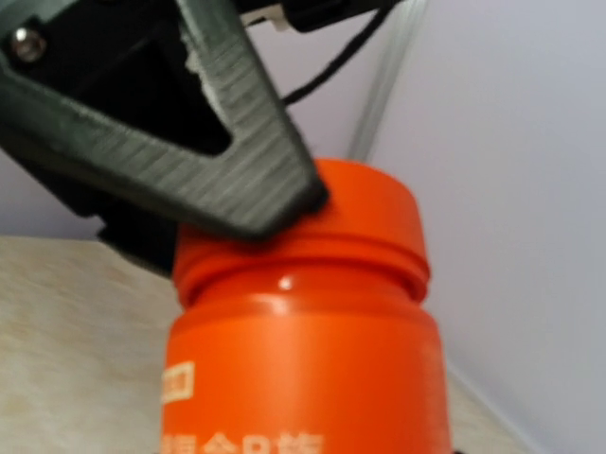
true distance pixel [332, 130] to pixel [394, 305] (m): 0.814
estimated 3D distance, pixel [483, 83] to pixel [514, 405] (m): 0.467
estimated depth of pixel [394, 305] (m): 0.072
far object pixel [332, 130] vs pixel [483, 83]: pixel [332, 130]
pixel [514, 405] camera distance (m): 0.599
